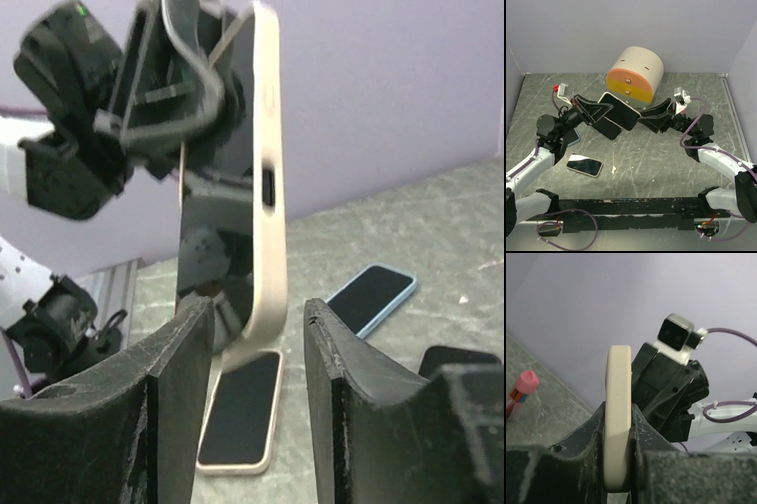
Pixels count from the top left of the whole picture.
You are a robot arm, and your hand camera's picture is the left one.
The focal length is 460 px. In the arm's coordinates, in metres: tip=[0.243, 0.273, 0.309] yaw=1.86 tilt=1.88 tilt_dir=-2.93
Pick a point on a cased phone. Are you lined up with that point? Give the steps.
Cased phone: pixel (249, 199)
Where the gripper would land if lowered vertically: (259, 307)
Gap right in the image ≈ 0.002 m
Gap up in the image ≈ 0.027 m
Image right, in the arm's axes = (cos(yaw), sin(yaw)) = (cos(1.86), sin(1.86)) = (-0.285, 0.958)
Image up, in the arm's axes = (-sin(yaw), cos(yaw)) = (-0.958, -0.285)
Move = gap right × image right + gap up × image up = 0.002 × (-0.285, 0.958) + 0.027 × (-0.958, -0.285) = (-0.026, -0.006) m
New position = tip + move = (0.243, 0.273) + (-0.026, -0.006) = (0.217, 0.267) m
Distance to move = √((-0.026)² + (-0.006)²) = 0.027 m
Lined up (within 0.02 m)? 0.027 ≥ 0.02, so no
